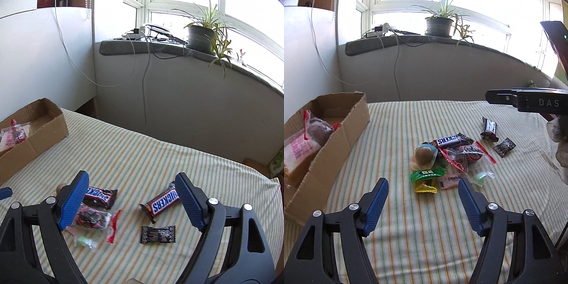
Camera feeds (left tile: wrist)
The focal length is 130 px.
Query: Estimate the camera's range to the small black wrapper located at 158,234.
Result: 16.0 cm
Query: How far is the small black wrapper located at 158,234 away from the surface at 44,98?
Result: 43.4 cm
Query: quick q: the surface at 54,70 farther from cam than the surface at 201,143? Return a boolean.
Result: false
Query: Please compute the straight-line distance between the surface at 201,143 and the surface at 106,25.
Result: 82.7 cm
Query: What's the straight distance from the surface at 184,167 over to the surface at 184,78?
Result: 39.8 cm
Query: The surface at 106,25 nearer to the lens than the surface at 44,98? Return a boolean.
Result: false
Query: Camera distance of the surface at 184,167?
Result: 25.8 cm
